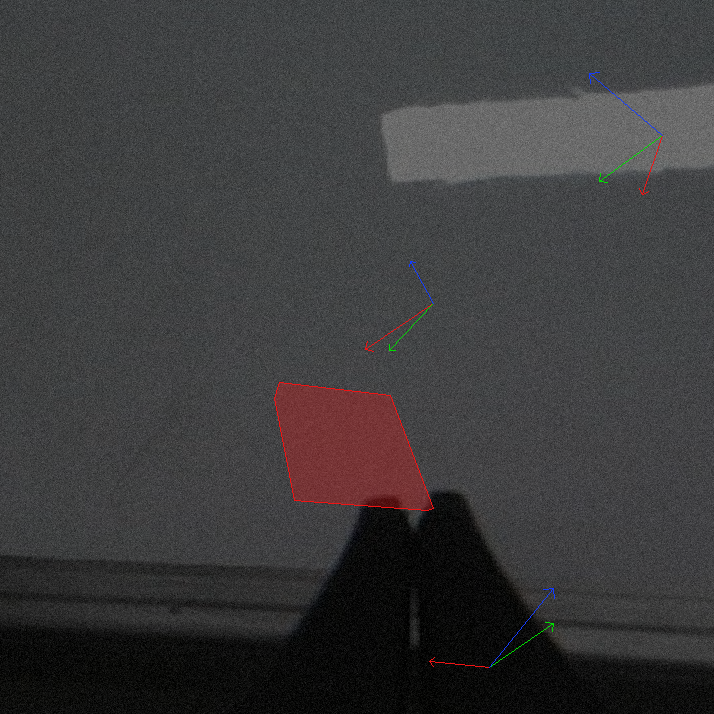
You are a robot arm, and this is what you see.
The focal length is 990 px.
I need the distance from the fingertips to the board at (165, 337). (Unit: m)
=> Around 0.200 meters
